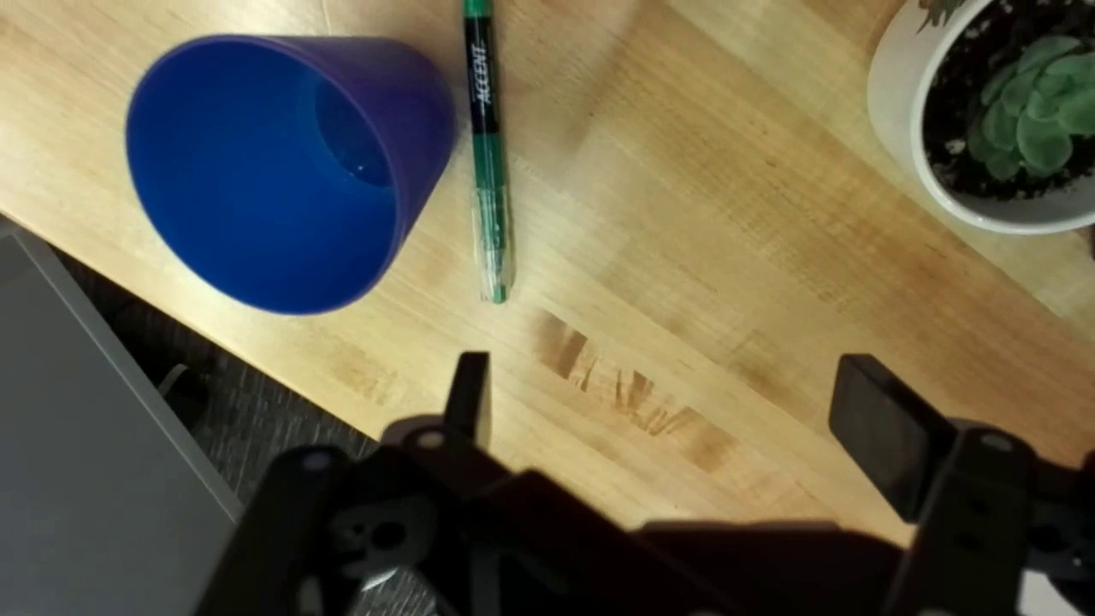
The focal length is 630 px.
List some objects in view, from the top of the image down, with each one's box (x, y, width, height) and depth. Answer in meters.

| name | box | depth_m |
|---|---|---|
| green highlighter pen | [464, 0, 50, 304] | 0.262 |
| potted succulent plant | [868, 0, 227, 234] | 0.184 |
| blue plastic cup | [127, 35, 328, 279] | 0.243 |
| gray cabinet | [0, 221, 241, 395] | 1.316 |

